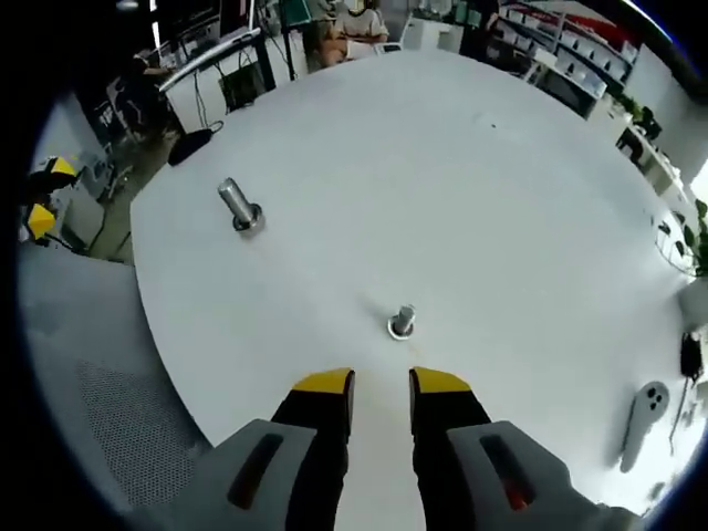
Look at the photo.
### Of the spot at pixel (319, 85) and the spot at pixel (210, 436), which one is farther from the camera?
The spot at pixel (319, 85).

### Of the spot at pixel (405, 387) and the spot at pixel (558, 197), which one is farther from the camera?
The spot at pixel (558, 197).

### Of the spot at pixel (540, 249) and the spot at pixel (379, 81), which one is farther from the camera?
The spot at pixel (379, 81).

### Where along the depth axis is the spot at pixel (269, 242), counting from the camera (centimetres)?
22.0 centimeters.

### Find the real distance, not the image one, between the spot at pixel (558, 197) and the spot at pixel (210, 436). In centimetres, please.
51.0 centimeters.

